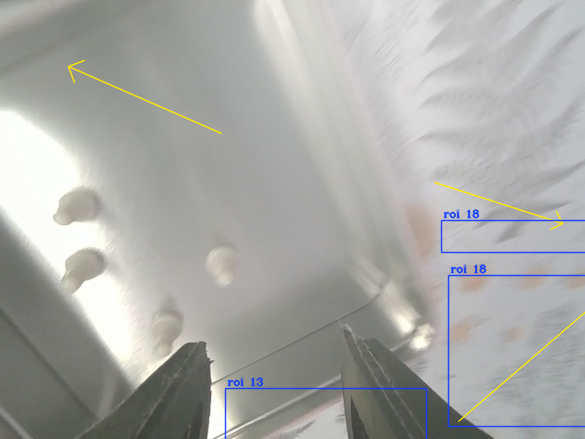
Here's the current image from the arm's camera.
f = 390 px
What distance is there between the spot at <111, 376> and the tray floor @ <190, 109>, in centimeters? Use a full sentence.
Between the spot at <111, 376> and the tray floor @ <190, 109>, the distance is 14.6 centimeters.
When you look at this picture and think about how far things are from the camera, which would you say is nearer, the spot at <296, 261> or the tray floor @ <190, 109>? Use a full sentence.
Looking at the spot at <296, 261> and the tray floor @ <190, 109>, what sits nearer the lens is the tray floor @ <190, 109>.
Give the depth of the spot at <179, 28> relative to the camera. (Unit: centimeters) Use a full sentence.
From the lens, the spot at <179, 28> is about 16.7 centimeters away.
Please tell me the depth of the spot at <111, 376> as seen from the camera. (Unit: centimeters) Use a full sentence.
The camera's distance to the spot at <111, 376> comes out to 20.5 centimeters.
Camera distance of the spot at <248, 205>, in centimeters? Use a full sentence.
The distance from the camera to the spot at <248, 205> is 19.5 centimeters.
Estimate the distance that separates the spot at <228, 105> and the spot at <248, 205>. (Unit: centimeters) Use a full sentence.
Measured point to point, the spot at <228, 105> and the spot at <248, 205> are 4.9 centimeters apart.
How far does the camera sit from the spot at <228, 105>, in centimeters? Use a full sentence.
The depth of the spot at <228, 105> is 18.0 centimeters.
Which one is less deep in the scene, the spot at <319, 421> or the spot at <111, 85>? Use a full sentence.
Between the spot at <319, 421> and the spot at <111, 85>, the one more in the foreground is the spot at <111, 85>.
